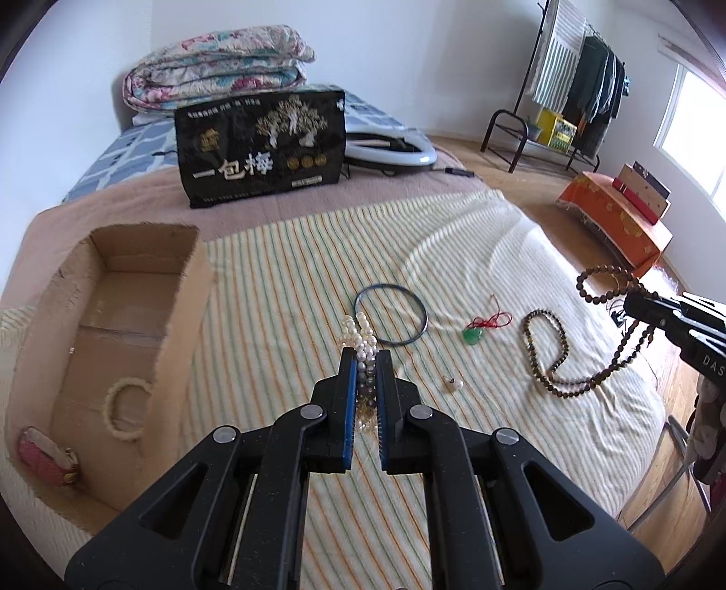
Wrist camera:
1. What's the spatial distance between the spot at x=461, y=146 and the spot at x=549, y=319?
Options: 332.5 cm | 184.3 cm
184.3 cm
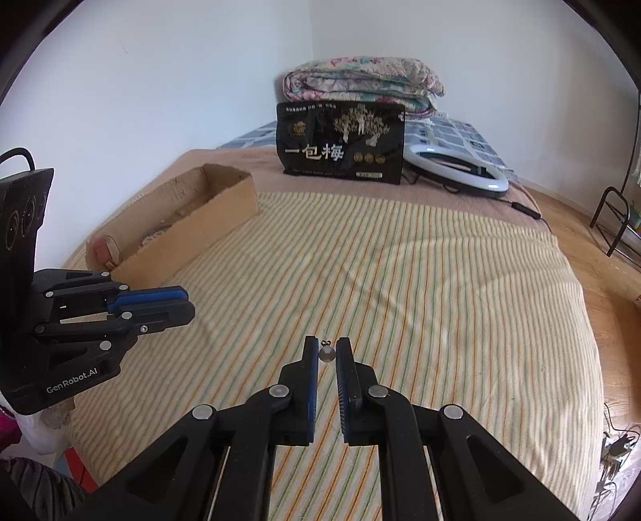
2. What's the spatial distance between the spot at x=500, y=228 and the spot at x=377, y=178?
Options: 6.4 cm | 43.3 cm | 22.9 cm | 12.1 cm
22.9 cm
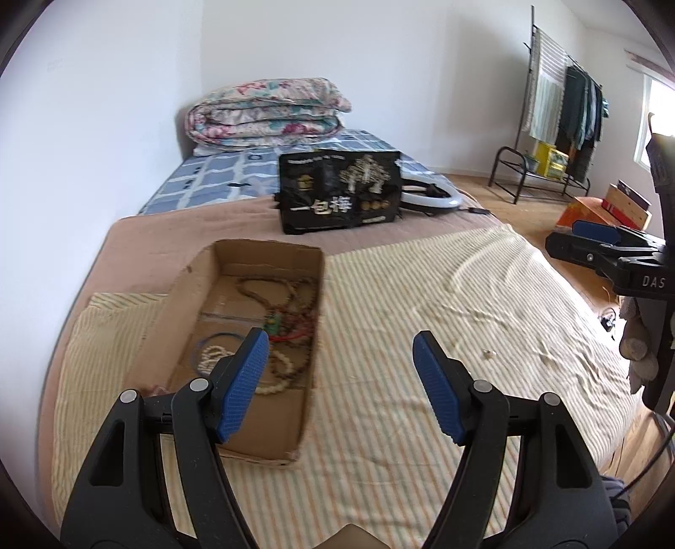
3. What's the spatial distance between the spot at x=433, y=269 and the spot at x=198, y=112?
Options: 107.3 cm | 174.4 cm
107.3 cm
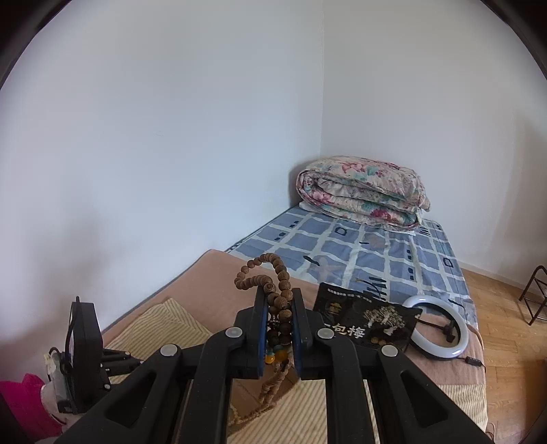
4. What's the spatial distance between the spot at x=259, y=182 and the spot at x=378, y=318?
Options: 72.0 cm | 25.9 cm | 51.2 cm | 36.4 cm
72.0 cm
